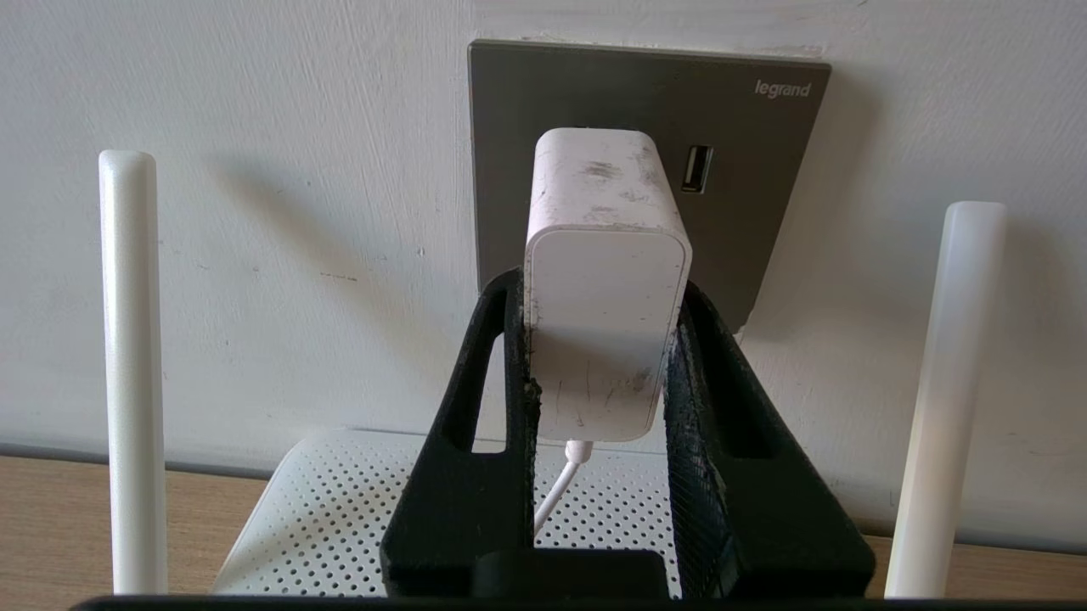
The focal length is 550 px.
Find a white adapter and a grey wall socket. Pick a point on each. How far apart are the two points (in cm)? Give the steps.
White adapter: pixel (605, 244), depth ≈ 9.7 cm
Grey wall socket: pixel (734, 104), depth ≈ 13.3 cm
Difference in the image plane ≈ 5.2 cm
Depth difference = 13.3 - 9.7 = 3.6 cm
Straight-line distance = sqrt(difference in the image plane^2 + depth difference^2) = sqrt(5.2^2 + 3.6^2) = 6.3 cm
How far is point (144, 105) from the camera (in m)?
0.151
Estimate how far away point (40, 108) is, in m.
0.154
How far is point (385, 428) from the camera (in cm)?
21.8
